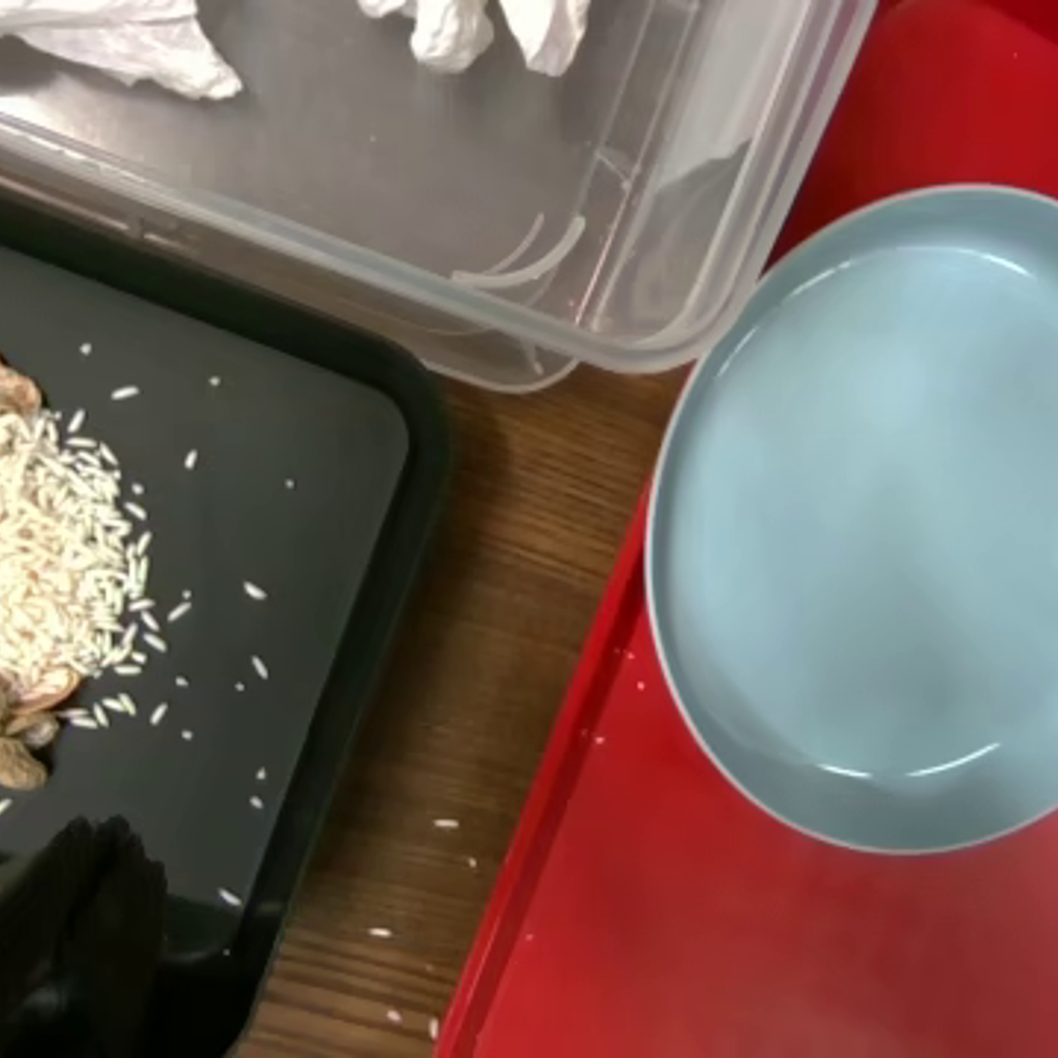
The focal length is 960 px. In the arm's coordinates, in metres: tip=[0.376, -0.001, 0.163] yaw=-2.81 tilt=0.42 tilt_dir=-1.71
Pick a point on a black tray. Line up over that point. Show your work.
Black tray: pixel (324, 415)
Going straight down, the gripper lands at: (488, 601)
Gap right in the picture ≈ -0.043 m
Gap up in the picture ≈ 0.051 m
Picture right, in the arm's axes = (cos(yaw), sin(yaw)) = (cos(-2.81), sin(-2.81)) = (-0.946, -0.326)
Picture up, in the arm's axes = (-sin(yaw), cos(yaw)) = (0.326, -0.946)
Move = gap right × picture right + gap up × picture up = -0.043 × (-0.946, -0.326) + 0.051 × (0.326, -0.946) = (0.057, -0.034) m
Goal = tip + move = (0.376, -0.001) + (0.057, -0.034) = (0.433, -0.035) m
Length of the move = √(0.057² + (-0.034)²) = 0.066 m
Lined up already (within 0.02 m)? 0.066 ≥ 0.02, so no
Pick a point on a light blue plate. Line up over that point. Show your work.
Light blue plate: pixel (944, 483)
Going straight down, the gripper lands at: (488, 601)
Gap right in the picture ≈ 0.135 m
Gap up in the picture ≈ 0.034 m
Picture right, in the arm's axes = (cos(yaw), sin(yaw)) = (cos(-2.81), sin(-2.81)) = (-0.946, -0.326)
Picture up, in the arm's axes = (-sin(yaw), cos(yaw)) = (0.326, -0.946)
Move = gap right × picture right + gap up × picture up = 0.135 × (-0.946, -0.326) + 0.034 × (0.326, -0.946) = (-0.117, -0.076) m
Goal = tip + move = (0.376, -0.001) + (-0.117, -0.076) = (0.259, -0.077) m
Length of the move = √((-0.117)² + (-0.076)²) = 0.140 m
Lined up already (within 0.02 m)? 0.140 ≥ 0.02, so no
